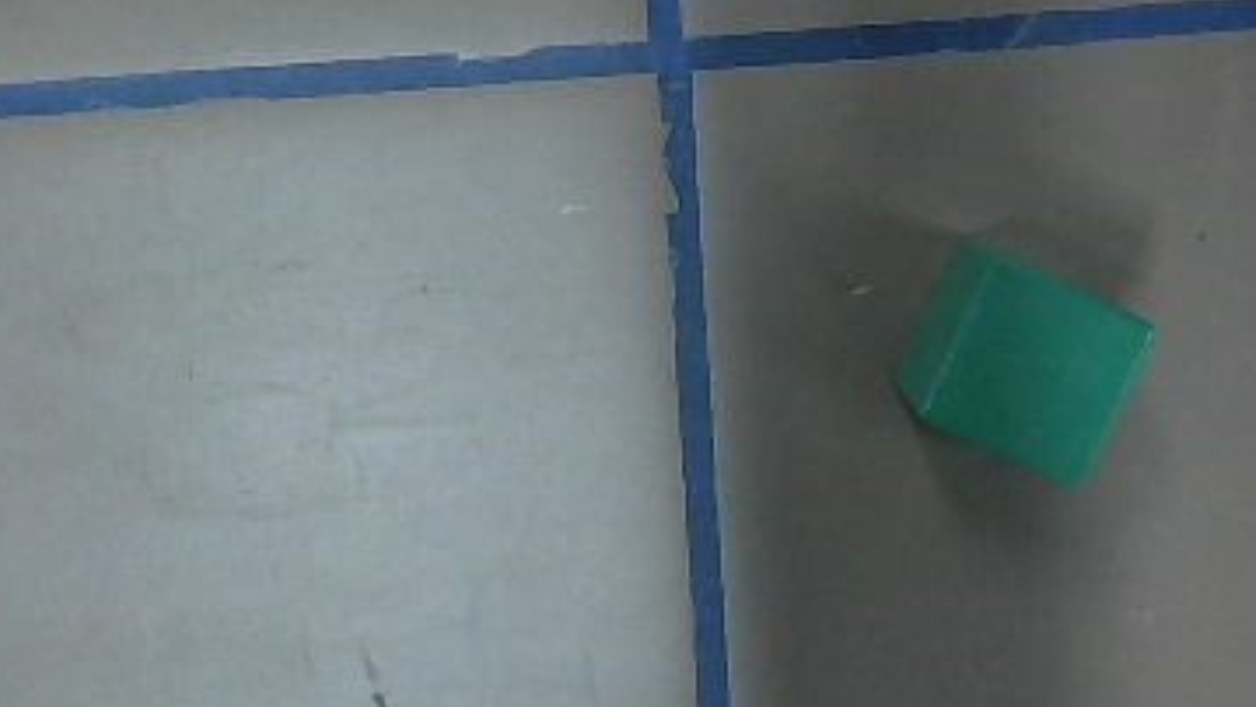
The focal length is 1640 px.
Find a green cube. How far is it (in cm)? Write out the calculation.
Position in the image: (1023, 369)
Endpoints: (925, 320), (1118, 410)
Span in pixels = √((1118 − 925)² + (410 − 320)²) = 213 px
Physical span ≈ 5.8 cm
Distance from the camera = focal length × physical span ÷ span in pixels = 1640 × 5.8 ÷ 213 = 44.7 cm
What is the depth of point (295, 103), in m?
0.475
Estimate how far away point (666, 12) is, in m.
0.471
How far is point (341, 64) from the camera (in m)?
0.474
